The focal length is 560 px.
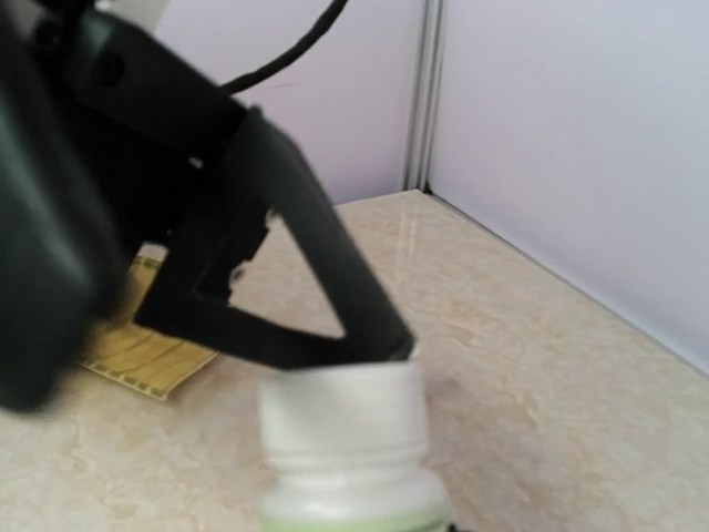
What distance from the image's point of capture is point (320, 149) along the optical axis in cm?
85.3

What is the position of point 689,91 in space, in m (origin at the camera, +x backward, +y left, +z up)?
(-0.534, -0.364, 0.186)

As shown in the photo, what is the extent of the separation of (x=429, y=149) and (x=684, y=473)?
25.51 inches

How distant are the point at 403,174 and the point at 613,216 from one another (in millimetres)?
401

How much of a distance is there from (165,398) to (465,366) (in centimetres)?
28.6

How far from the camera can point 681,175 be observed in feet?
1.864

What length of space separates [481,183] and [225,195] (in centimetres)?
75.2

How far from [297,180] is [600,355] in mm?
532

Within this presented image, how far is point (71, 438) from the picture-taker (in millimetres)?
434

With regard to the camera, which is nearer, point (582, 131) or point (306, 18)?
point (582, 131)

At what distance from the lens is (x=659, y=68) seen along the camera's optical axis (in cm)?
55.8

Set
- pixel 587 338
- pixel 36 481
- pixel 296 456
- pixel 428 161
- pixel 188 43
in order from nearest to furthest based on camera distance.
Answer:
1. pixel 296 456
2. pixel 36 481
3. pixel 587 338
4. pixel 188 43
5. pixel 428 161

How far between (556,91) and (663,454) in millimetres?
460

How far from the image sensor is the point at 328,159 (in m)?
0.869

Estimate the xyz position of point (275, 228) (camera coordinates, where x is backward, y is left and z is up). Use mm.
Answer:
(-775, 102, 51)

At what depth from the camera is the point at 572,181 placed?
0.704 m

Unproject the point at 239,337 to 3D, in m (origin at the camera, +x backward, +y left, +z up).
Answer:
(-0.139, 0.027, -0.018)

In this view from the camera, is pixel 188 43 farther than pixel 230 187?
Yes

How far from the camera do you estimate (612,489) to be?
0.423 m

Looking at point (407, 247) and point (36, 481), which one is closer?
point (36, 481)

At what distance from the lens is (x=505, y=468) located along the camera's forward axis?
0.443 meters

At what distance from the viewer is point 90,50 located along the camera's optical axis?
0.335ft

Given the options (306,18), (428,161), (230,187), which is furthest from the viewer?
(428,161)
